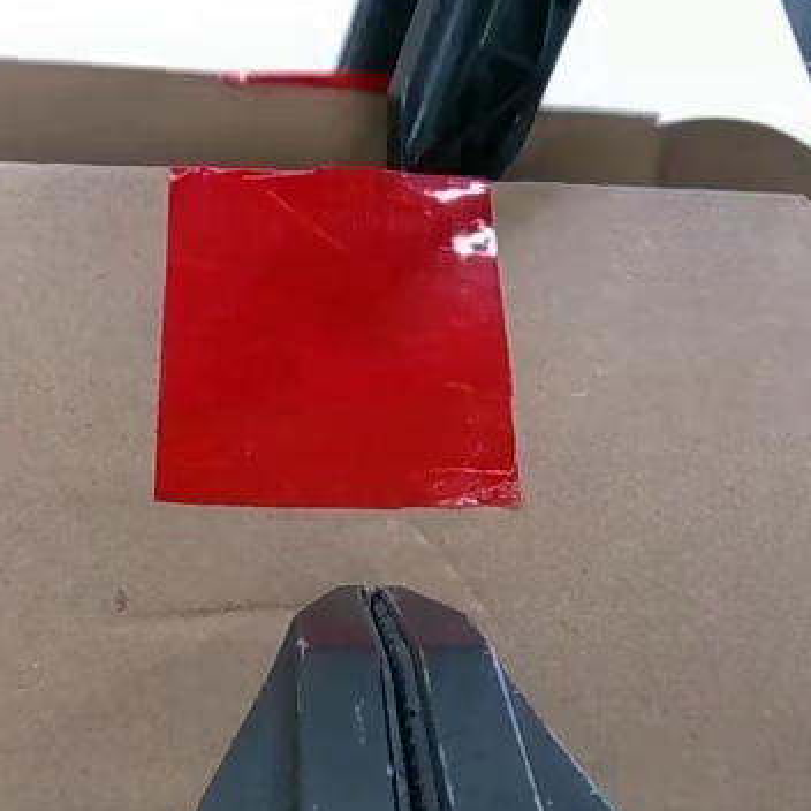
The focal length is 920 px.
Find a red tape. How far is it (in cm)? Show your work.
Position in the image: (337, 376)
Edge pixels: (164, 338), (505, 338)
Apparent span = 505 − 164 = 341 px
Physical span ≈ 4.5 cm
Depth = focal length × physical span ÷ apparent span = 920 × 4.5 ÷ 341 = 12.1 cm
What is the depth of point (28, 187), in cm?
12.6
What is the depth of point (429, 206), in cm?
12.8
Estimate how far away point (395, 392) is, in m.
0.117
